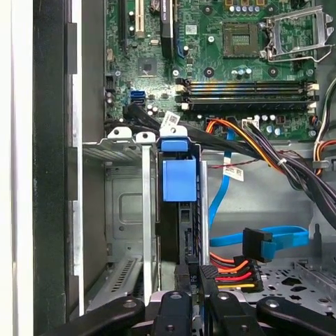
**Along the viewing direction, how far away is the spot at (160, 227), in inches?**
About 7.1 in from the camera.

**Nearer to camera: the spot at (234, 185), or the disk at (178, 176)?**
Should be the disk at (178, 176).

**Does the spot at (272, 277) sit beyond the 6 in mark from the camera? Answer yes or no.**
Yes

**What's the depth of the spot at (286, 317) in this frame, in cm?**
9.5 cm or so.

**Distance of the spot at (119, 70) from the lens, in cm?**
The depth is 32.4 cm.

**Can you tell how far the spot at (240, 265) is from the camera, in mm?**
It's about 179 mm away.

